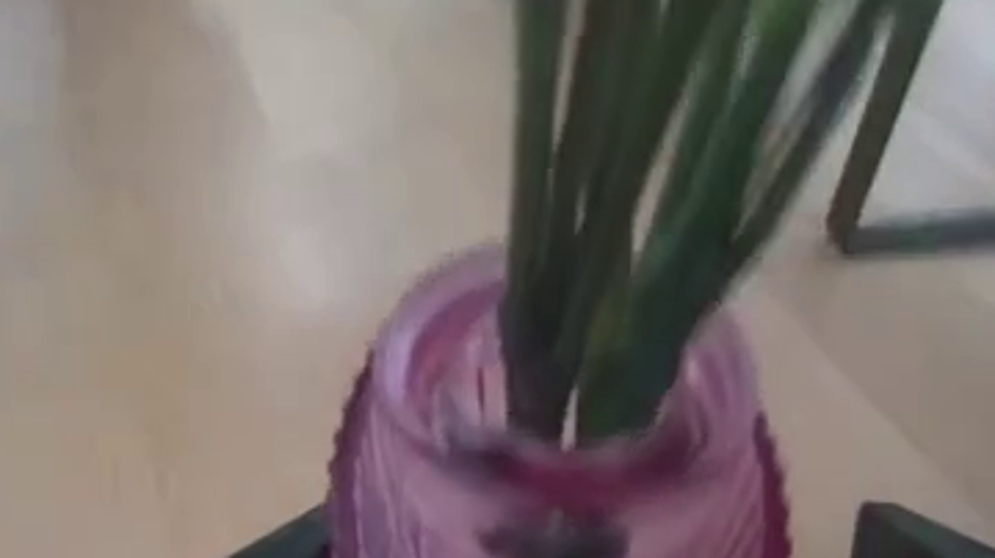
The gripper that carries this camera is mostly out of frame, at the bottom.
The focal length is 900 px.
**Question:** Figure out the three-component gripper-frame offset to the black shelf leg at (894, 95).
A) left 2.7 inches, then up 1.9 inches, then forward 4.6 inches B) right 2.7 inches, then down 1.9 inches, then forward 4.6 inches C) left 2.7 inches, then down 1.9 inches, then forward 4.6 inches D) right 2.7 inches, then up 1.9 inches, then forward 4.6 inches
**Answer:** D

